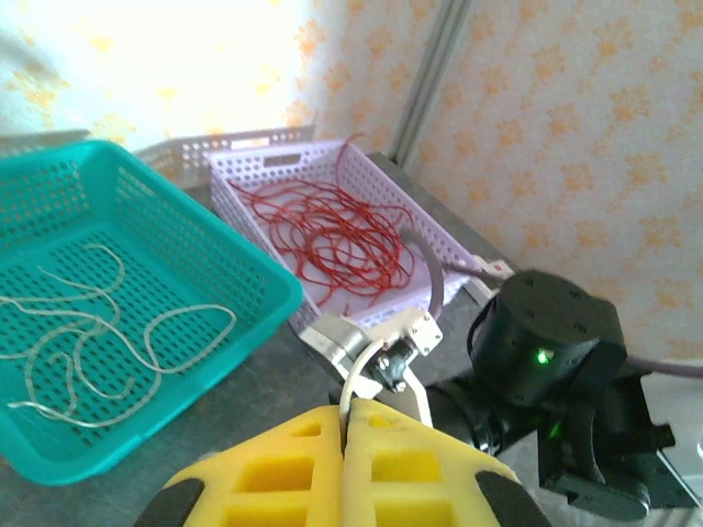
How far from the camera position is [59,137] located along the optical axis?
1.744 feet

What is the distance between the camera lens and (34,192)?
49.1 centimetres

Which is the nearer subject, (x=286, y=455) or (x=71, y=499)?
(x=286, y=455)

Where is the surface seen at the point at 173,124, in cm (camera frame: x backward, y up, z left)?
(-60.9, 19.9, 24.6)

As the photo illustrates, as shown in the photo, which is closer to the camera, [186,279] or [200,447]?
[200,447]

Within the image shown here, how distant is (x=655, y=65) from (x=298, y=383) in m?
0.619

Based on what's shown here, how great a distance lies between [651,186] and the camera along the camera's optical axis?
61.0 cm

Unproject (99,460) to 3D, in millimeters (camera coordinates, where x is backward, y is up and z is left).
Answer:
(-281, -129, 162)

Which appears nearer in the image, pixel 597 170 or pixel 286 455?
pixel 286 455

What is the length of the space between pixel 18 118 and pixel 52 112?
0.113 ft

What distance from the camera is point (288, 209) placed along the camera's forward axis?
0.685 meters

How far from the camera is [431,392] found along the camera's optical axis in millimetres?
275

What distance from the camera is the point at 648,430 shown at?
0.800ft

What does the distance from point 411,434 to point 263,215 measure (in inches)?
23.91

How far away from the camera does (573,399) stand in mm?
250

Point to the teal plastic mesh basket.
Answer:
(220, 236)

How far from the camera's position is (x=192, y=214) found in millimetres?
482

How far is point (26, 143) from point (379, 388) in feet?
1.766
